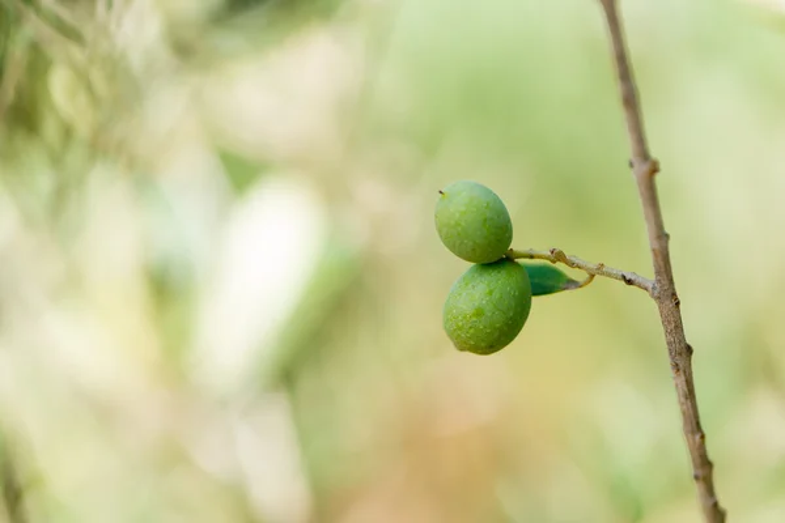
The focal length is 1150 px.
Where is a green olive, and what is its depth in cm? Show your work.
Position in the image: (488, 306)
Edge pixels: (457, 348), (518, 264)
Apparent span = sqrt((518 - 457)^2 + (348 - 264)^2) = 104 px
Real span ≈ 2.2 cm
Depth = focal length * real span / apparent span = 1150 * 2.2 / 104 = 24.3 cm
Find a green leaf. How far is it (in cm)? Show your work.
Position in the image: (548, 279)
Edge pixels: (521, 264), (578, 286)
Apparent span = sqrt((578 - 521)^2 + (286 - 264)^2) = 61 px
Real span ≈ 1.4 cm
Depth = focal length * real span / apparent span = 1150 * 1.4 / 61 = 26.4 cm
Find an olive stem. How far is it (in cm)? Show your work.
Position in the image: (584, 267)
Edge pixels: (510, 249), (653, 285)
Apparent span = sqrt((653 - 510)^2 + (285 - 249)^2) = 147 px
Real span ≈ 2.9 cm
Depth = focal length * real span / apparent span = 1150 * 2.9 / 147 = 22.7 cm
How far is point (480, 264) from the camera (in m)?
0.250
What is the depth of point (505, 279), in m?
0.244
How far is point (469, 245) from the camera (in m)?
0.240
